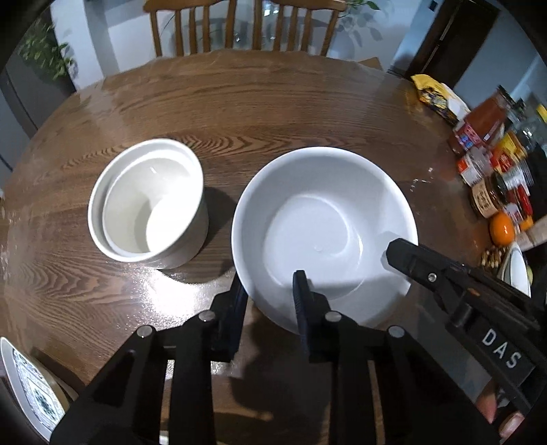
### Tell me how far into the scene pixel column 441, row 199 sits, measured from the camera.
Approx. 22.2 centimetres

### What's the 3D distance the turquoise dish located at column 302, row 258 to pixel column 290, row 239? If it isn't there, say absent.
absent

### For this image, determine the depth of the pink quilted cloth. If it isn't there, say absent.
absent

### smaller white cup visible? Return a boolean.
True

